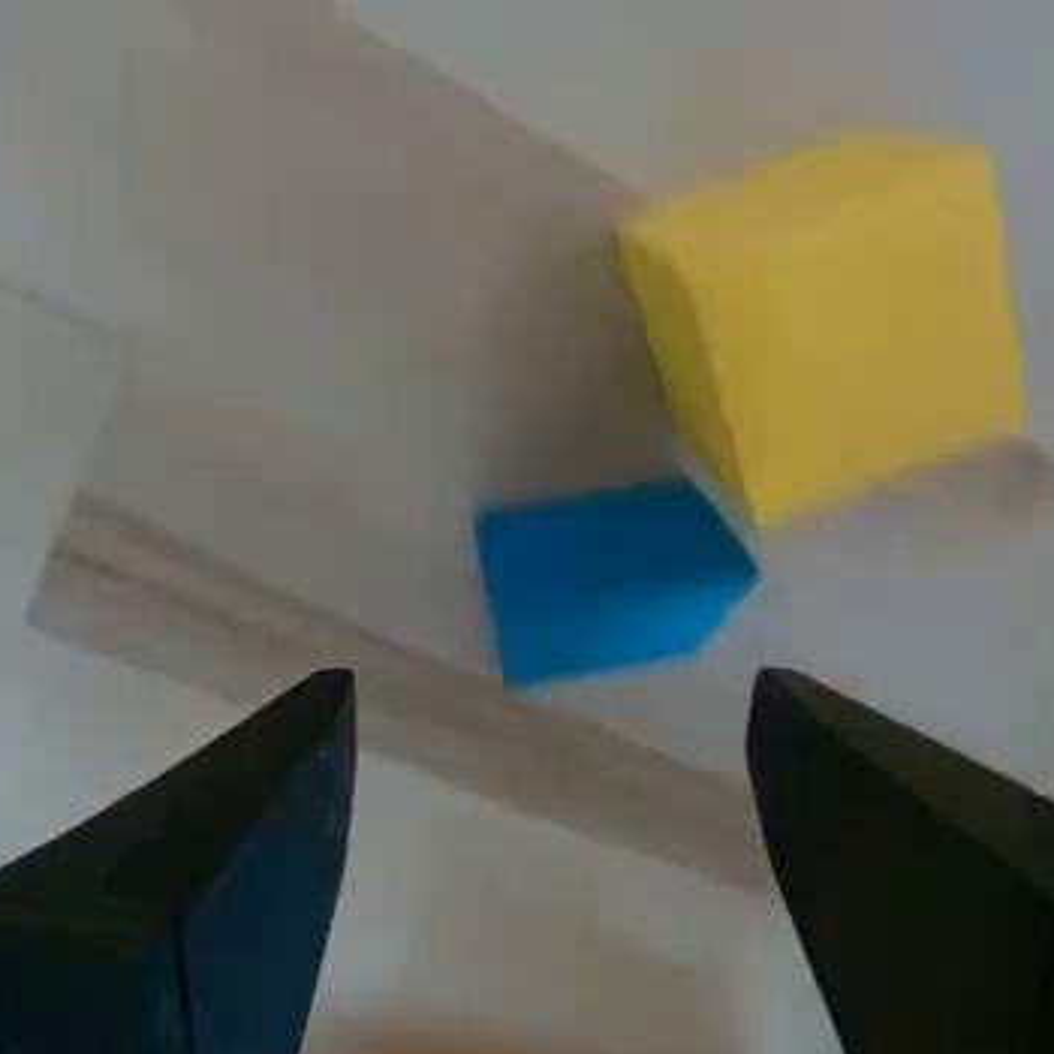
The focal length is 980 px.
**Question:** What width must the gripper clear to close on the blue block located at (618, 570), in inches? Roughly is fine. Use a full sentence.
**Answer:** The blue block located at (618, 570) measures 1 inch across.

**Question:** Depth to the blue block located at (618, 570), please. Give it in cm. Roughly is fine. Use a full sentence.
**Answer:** The blue block located at (618, 570) lies at roughly 13 centimeters from the camera.

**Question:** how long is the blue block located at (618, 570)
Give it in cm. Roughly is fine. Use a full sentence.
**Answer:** Tip to tip, the blue block located at (618, 570) measures about 4 centimeters.

